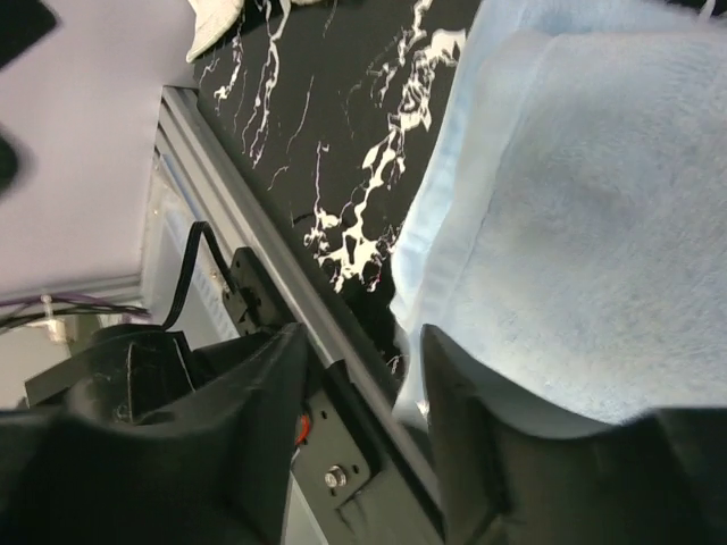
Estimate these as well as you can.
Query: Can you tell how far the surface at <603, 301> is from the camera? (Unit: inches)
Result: Roughly 6.2 in.
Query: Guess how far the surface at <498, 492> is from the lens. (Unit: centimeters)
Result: About 6.8 cm from the camera.
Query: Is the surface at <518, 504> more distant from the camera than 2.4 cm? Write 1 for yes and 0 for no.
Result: 1
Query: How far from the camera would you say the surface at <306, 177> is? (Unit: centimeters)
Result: Approximately 28.8 cm.
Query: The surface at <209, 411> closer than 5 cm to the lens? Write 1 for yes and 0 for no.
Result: 0
